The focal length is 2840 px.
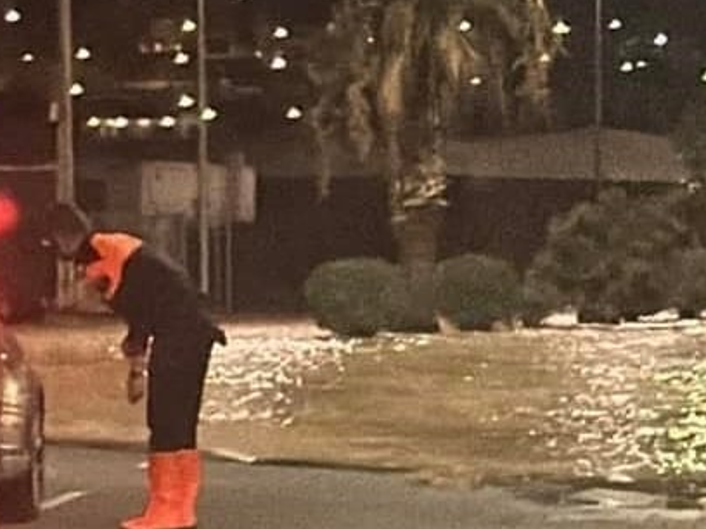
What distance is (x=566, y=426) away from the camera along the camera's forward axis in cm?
2534

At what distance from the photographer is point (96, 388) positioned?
31388mm

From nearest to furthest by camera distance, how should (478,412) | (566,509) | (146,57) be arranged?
(566,509) → (478,412) → (146,57)

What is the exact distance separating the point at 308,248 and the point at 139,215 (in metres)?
13.1

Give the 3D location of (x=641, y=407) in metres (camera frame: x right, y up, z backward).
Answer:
(2.80, -1.39, -27.49)

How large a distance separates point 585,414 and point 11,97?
4375 centimetres

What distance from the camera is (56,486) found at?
19483 mm

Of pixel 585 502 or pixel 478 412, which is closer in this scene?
pixel 585 502

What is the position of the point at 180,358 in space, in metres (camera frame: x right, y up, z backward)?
(-0.96, -0.53, -15.97)

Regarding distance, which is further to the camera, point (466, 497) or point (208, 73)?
point (208, 73)

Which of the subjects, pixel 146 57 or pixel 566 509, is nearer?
pixel 566 509

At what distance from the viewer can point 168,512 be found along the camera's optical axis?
15884 mm

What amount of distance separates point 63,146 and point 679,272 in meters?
11.5

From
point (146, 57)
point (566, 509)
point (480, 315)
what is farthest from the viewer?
point (146, 57)

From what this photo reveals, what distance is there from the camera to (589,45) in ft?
217

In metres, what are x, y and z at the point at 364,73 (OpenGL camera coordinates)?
(0.19, 3.25, -48.27)

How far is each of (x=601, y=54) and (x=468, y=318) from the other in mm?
10779

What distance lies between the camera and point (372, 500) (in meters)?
18.5

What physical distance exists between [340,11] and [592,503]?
31365 millimetres

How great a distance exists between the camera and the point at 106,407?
28573mm

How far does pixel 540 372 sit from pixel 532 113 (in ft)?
59.4

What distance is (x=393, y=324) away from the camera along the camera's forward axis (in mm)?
45164

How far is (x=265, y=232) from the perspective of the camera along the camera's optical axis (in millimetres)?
64331
